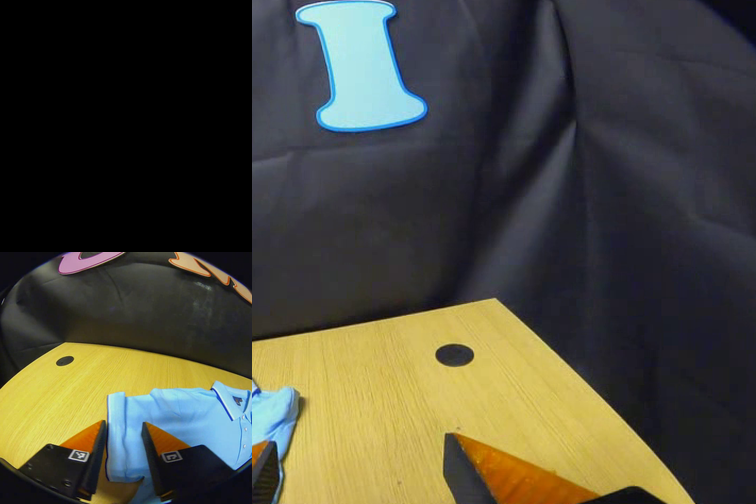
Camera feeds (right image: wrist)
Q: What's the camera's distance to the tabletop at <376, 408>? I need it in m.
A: 0.327m
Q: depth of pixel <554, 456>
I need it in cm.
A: 28.9cm
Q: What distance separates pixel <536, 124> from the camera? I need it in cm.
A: 64.5cm
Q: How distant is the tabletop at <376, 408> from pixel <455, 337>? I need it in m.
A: 0.180m
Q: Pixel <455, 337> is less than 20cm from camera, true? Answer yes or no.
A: No
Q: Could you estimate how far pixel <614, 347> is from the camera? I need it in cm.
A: 78.4cm
